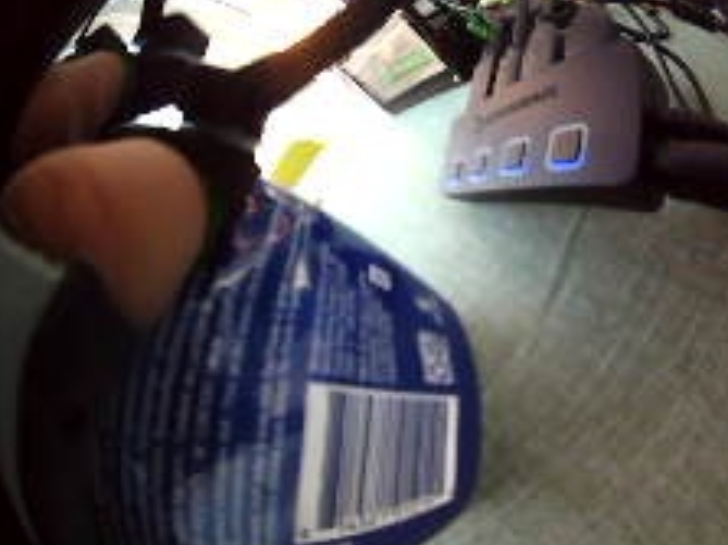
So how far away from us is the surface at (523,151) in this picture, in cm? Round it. Depth: 6 centimeters.
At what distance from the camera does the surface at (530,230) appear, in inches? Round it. 3 inches or so.
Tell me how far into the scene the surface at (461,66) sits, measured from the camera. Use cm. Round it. Its depth is about 18 centimeters.
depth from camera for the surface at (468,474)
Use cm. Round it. Roughly 6 centimeters from the viewpoint.
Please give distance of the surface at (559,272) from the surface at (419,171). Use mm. roughly 119 millimeters
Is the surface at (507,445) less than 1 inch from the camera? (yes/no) no
